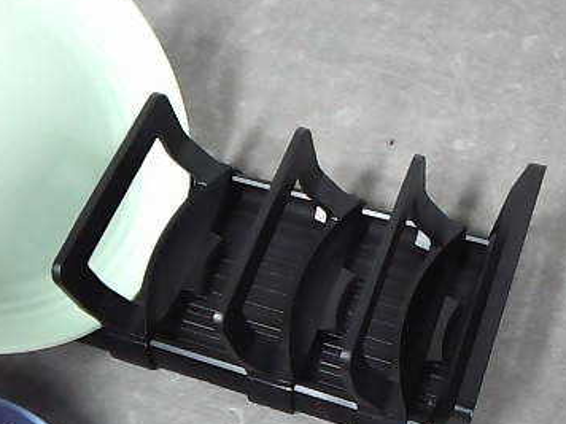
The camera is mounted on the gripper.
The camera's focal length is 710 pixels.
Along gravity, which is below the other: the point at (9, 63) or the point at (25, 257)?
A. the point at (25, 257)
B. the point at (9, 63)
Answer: A
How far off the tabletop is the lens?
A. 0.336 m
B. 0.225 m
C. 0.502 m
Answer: A
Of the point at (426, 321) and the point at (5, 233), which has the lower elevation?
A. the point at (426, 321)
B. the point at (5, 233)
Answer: A
